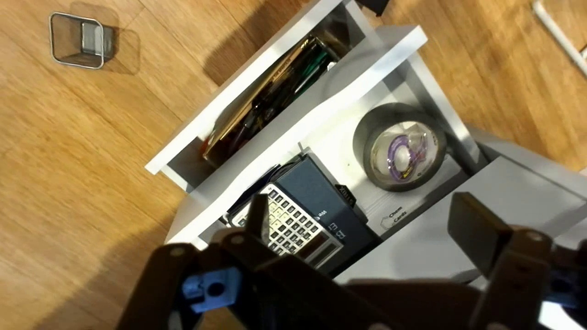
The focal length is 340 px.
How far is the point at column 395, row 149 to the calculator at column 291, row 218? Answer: ~14.7 centimeters
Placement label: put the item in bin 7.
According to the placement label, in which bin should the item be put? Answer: Bin 7.
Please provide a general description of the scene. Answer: A pale set of drawers stands open, holding a calculator, a dark item beside it, a round dark container and several assorted items. A small mesh container sits apart from the drawers on a wooden surface. Dark gripper parts are visible along the lower edge of the view.
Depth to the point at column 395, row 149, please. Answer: ~37.6 centimeters
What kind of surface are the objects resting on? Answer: The surface is light brown wood or a wood-like material.
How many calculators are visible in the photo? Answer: There is one calculator visible.
